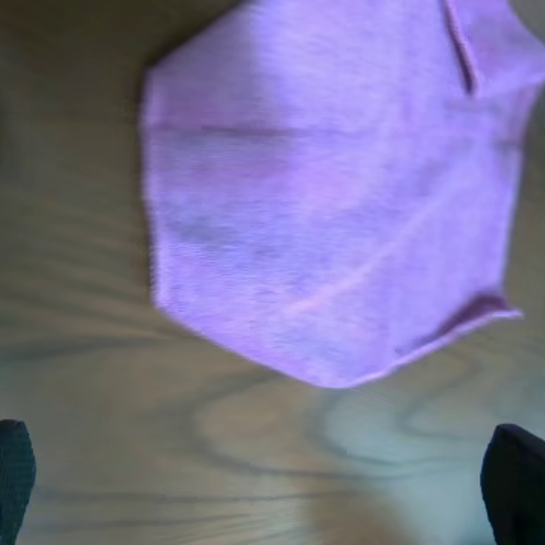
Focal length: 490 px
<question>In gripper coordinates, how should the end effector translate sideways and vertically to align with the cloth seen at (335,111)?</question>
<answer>1.7 in right, 1.4 in up.</answer>
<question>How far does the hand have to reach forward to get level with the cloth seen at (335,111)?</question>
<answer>About 7.6 in.</answer>
